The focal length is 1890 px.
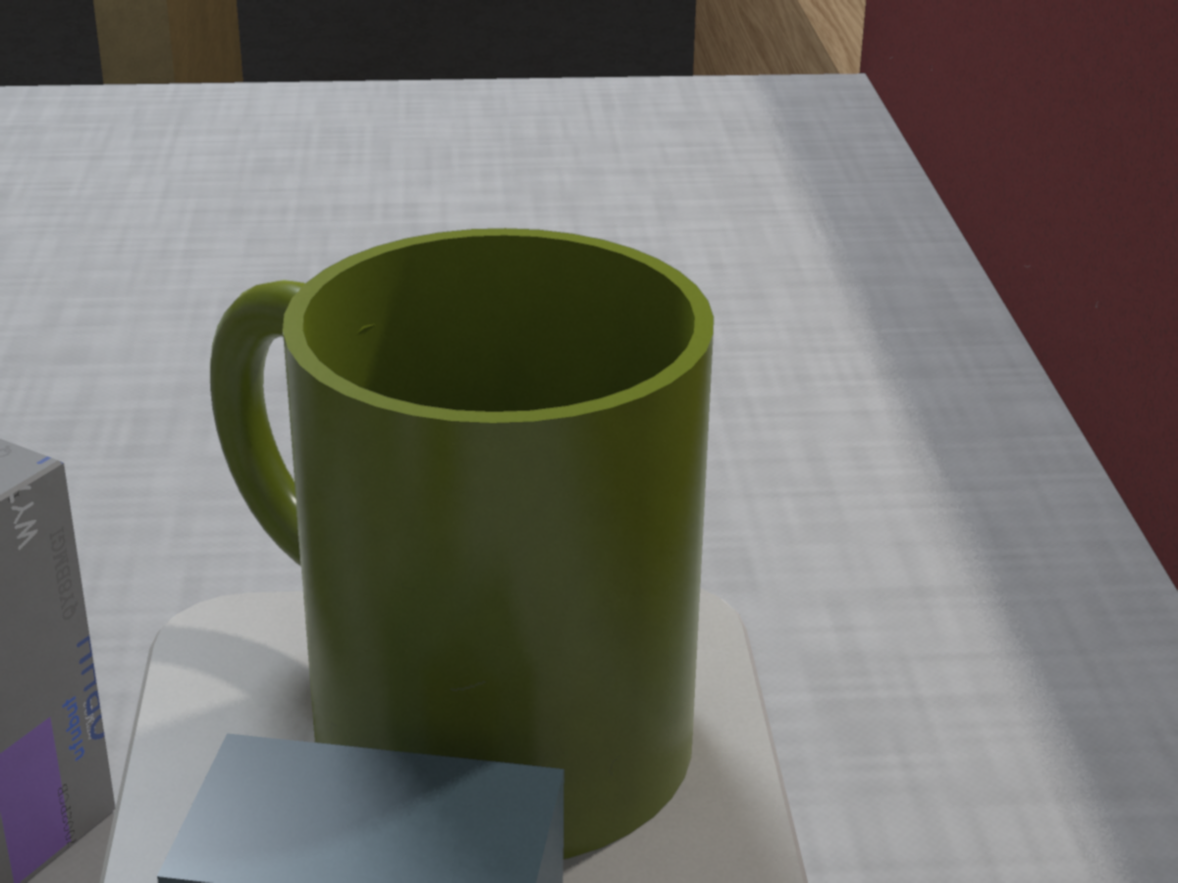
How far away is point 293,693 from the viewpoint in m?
0.346

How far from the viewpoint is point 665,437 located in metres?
0.280

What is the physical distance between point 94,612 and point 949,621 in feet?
0.761

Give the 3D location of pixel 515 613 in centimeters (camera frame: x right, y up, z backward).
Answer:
(-1.1, -2.6, -28.2)

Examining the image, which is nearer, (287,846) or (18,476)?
(287,846)

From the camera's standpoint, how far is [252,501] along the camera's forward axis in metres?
0.350

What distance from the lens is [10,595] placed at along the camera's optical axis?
0.393m

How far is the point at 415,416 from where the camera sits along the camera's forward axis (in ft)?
0.874

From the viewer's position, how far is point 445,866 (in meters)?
0.264

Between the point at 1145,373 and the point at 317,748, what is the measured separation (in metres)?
0.337

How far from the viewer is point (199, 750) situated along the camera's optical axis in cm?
33.1

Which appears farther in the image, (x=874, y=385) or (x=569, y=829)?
(x=874, y=385)

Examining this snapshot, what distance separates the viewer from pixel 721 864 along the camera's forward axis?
308 mm

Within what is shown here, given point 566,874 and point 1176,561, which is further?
point 1176,561

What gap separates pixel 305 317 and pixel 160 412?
0.326 metres

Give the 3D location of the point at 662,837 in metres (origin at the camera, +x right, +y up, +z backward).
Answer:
(0.012, -0.066, -0.314)

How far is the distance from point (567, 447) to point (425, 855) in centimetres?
6.1
